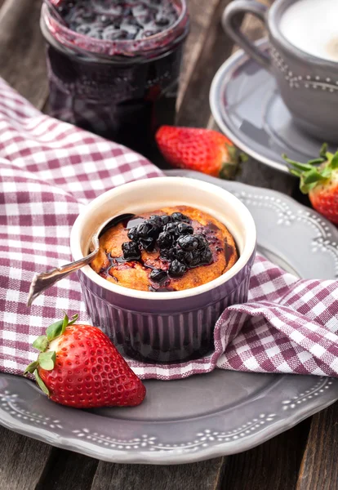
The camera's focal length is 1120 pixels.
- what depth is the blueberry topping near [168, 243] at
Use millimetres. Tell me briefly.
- 541 millimeters from the camera.
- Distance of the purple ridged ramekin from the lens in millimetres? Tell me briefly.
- Looks like 523 millimeters.
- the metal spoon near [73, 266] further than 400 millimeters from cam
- yes
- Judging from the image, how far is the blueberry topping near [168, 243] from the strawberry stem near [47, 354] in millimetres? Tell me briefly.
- Close to 82 millimeters.
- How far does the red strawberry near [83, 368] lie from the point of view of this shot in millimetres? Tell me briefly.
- Roughly 508 millimeters.
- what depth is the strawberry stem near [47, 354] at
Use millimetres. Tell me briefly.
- The strawberry stem near [47, 354] sits about 507 millimeters away.
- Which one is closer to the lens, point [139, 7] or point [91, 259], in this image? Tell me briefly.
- Point [91, 259] is closest.
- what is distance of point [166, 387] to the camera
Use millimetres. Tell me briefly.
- 532 millimeters, roughly.
